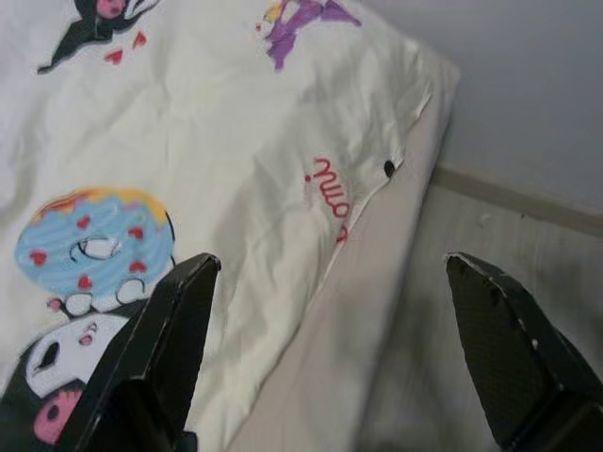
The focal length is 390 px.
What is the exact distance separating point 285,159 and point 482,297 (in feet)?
1.009

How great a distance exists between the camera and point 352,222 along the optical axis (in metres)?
0.424

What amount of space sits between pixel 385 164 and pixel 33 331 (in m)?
0.376

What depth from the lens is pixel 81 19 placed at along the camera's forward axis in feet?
1.482

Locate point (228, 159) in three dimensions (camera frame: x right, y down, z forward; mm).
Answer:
(-74, -67, 378)

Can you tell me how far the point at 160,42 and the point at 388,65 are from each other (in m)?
0.263

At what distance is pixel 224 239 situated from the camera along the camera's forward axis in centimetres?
35.3

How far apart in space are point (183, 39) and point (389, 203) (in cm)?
30.2

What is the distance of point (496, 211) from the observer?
2.959 ft

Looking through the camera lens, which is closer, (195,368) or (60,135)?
(195,368)

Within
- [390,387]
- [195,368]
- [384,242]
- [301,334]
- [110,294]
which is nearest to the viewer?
[195,368]

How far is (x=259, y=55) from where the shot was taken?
0.428 metres

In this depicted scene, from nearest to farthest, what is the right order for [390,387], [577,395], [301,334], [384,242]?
1. [577,395]
2. [301,334]
3. [384,242]
4. [390,387]

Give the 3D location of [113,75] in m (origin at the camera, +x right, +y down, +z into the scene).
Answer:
(-0.209, -0.168, 0.423)

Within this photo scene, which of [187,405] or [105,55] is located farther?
[105,55]

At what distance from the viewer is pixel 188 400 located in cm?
8.7

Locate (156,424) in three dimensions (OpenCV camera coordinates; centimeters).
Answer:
(-2.8, 3.7, 7.3)

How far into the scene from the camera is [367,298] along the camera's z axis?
0.400 meters

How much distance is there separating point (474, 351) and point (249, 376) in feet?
0.929

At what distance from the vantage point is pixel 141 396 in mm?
68

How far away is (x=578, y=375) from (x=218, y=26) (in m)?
0.482

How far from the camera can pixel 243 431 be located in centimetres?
33.8

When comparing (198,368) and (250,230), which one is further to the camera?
(250,230)
